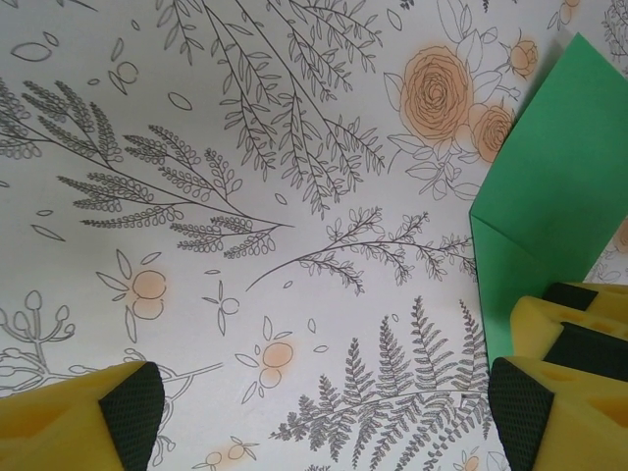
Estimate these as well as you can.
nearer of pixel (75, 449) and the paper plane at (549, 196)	pixel (75, 449)
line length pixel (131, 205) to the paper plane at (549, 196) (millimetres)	202
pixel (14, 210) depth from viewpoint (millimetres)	109
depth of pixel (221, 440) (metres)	0.151
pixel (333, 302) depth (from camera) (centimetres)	16.2
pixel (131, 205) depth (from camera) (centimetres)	12.2
